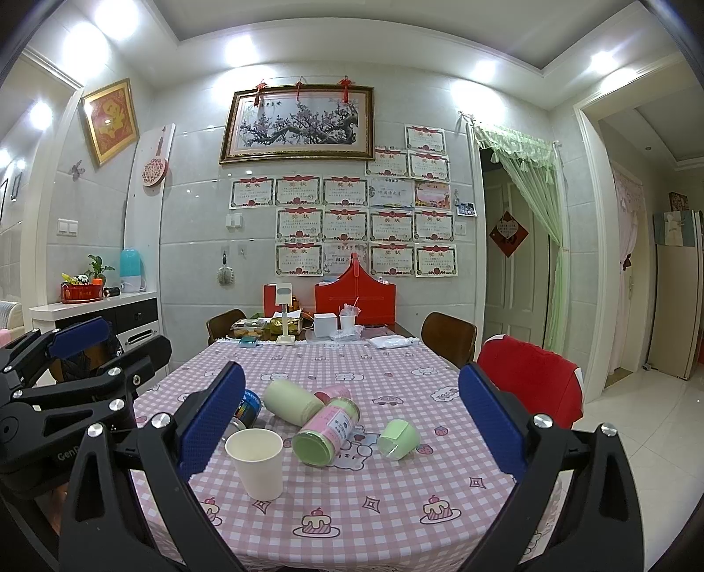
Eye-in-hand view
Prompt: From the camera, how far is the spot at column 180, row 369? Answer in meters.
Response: 0.666 m

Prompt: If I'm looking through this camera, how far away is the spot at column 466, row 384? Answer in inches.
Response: 4.1 in

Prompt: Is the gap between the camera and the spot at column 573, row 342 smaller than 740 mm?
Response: No

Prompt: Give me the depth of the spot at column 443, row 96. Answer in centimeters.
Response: 153.4 cm

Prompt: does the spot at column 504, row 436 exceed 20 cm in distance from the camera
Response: No

